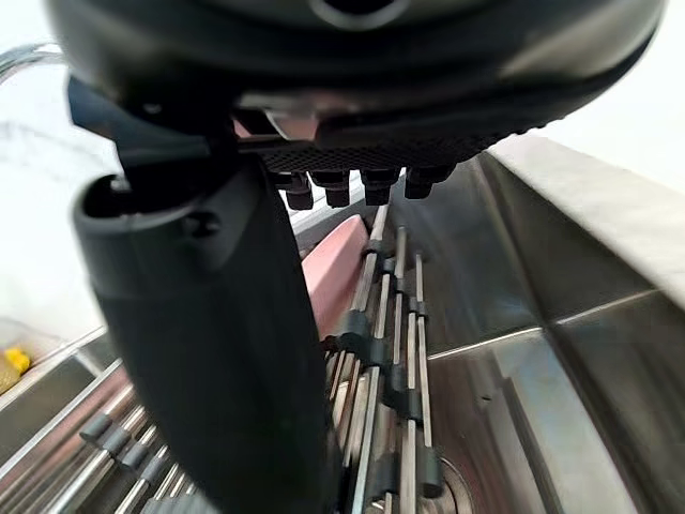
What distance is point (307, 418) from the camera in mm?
69

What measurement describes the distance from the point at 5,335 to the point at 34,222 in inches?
12.73

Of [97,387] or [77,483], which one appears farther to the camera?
[97,387]

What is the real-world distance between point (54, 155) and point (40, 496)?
517 millimetres

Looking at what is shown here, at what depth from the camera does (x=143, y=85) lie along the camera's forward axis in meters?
0.046

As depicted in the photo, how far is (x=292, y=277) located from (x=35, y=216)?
2.339 ft

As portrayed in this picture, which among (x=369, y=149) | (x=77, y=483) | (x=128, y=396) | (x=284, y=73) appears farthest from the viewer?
(x=128, y=396)

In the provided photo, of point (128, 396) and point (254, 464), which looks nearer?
point (254, 464)

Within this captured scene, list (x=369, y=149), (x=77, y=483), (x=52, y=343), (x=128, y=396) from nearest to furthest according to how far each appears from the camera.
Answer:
(x=369, y=149) < (x=77, y=483) < (x=128, y=396) < (x=52, y=343)

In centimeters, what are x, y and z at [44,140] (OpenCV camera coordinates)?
(-45.9, -18.0, 47.9)

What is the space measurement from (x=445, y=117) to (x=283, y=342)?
0.163 feet

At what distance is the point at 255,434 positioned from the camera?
6.2 centimetres

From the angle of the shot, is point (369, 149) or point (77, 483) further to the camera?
point (77, 483)

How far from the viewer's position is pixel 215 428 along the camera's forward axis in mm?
59

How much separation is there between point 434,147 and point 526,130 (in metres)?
0.019

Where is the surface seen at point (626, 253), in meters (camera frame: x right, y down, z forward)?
(0.095, -0.002, 0.110)

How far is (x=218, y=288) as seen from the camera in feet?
0.168

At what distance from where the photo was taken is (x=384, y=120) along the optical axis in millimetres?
54

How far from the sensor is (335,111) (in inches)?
2.06

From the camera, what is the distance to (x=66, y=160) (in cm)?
48.8

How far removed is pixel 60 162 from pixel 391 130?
2.096ft

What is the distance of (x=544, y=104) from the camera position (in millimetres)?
53

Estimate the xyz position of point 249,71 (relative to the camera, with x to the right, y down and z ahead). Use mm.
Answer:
(-14, -26, 44)
